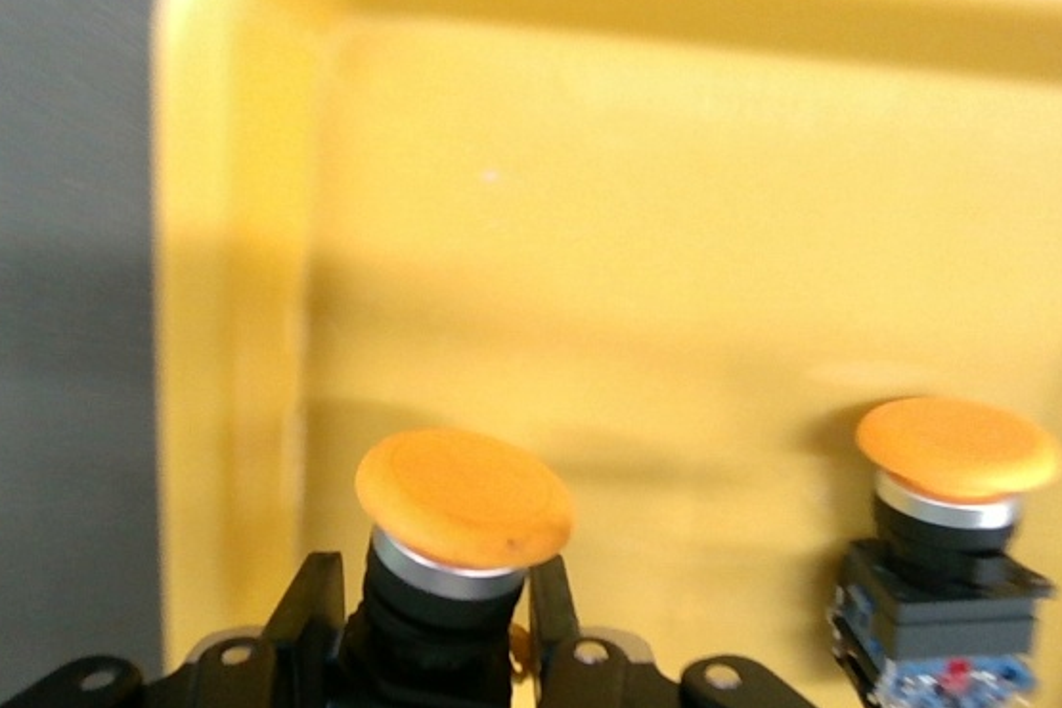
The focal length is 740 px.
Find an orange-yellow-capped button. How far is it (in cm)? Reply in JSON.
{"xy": [464, 498], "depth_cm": 12.5}
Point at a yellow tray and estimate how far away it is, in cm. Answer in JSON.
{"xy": [634, 182], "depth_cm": 17.4}
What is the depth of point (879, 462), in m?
0.174
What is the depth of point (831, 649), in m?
0.206
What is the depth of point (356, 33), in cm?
16.5
